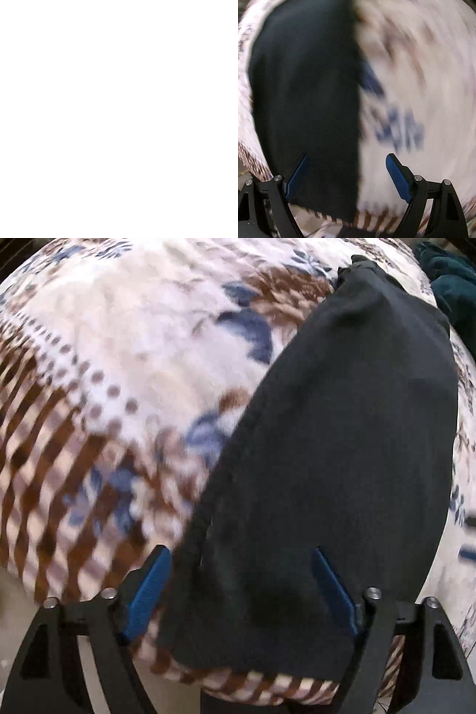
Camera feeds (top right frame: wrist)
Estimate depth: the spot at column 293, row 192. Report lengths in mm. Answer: ~56mm
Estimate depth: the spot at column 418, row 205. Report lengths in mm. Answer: ~40mm
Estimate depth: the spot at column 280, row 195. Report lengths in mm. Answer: ~41mm
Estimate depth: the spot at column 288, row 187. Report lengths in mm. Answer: ~53mm
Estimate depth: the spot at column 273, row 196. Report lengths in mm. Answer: ~38mm
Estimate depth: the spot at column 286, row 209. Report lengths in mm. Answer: ~33mm
